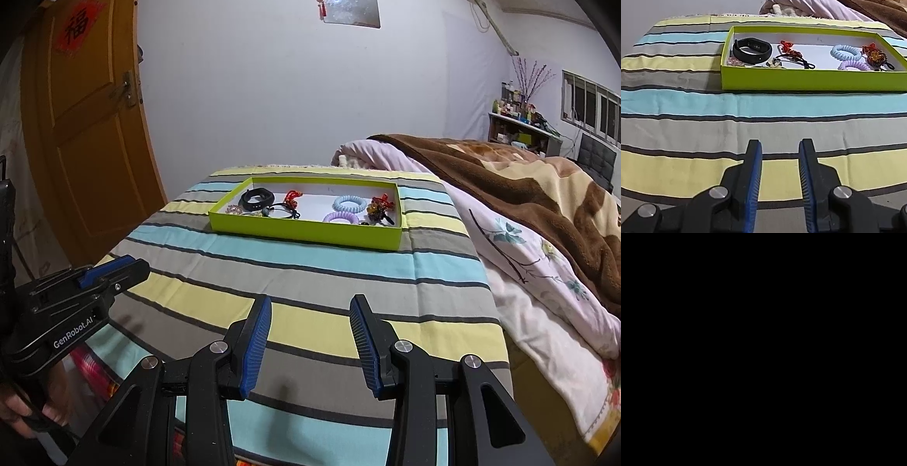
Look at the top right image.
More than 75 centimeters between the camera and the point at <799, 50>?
No.
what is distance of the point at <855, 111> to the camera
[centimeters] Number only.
27.4
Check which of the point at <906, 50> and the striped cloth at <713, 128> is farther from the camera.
point at <906, 50>
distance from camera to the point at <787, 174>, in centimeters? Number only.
20.8
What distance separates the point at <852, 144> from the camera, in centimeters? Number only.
23.5
